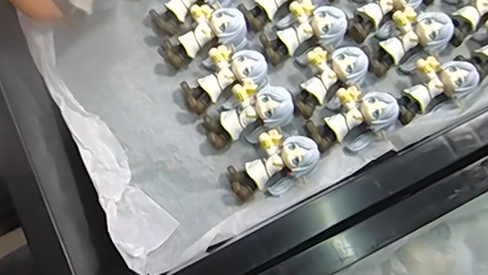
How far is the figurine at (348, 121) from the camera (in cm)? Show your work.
Edges: (306, 120), (397, 120)
Actual span ≈ 6.3 cm
Span in pixels = 397 - 306 = 91 px
Focal length ≈ 420 px
Depth = focal length * actual span / span in pixels = 420 * 6.3 / 91 = 29.1 cm
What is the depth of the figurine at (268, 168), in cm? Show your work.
Edges: (231, 188), (318, 146)
Actual span ≈ 6.7 cm
Span in pixels = sqrt((318 - 231)^2 + (188 - 146)^2) = 97 px
Depth = focal length * actual span / span in pixels = 420 * 6.7 / 97 = 29.0 cm
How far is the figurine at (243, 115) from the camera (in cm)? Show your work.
Edges: (204, 125), (291, 94)
Actual span ≈ 6.5 cm
Span in pixels = sqrt((291 - 204)^2 + (125 - 94)^2) = 92 px
Depth = focal length * actual span / span in pixels = 420 * 6.5 / 92 = 29.7 cm
